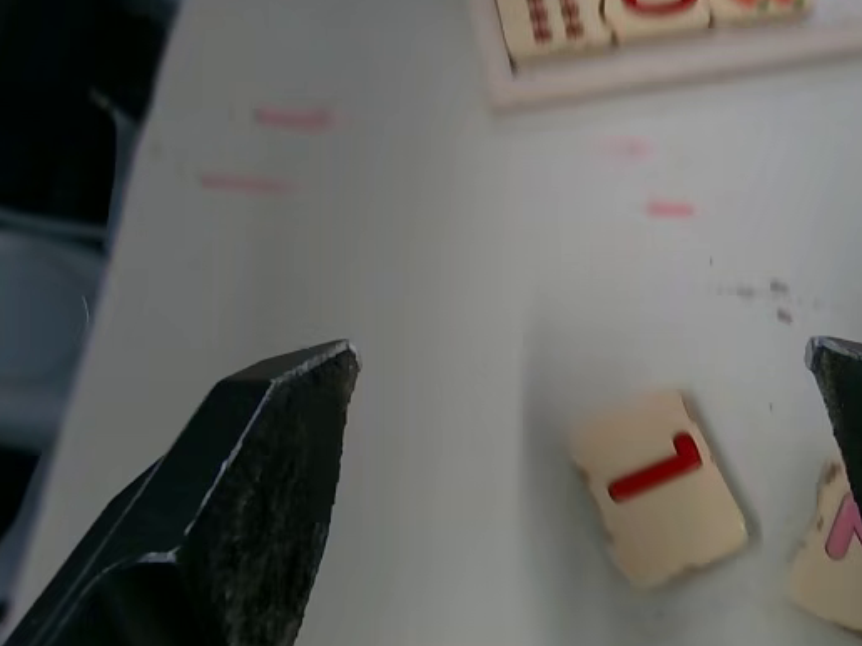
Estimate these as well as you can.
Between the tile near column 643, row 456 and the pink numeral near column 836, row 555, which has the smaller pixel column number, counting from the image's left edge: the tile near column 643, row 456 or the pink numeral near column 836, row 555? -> the tile
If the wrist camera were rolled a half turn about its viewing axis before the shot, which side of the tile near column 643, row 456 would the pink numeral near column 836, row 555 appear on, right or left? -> left
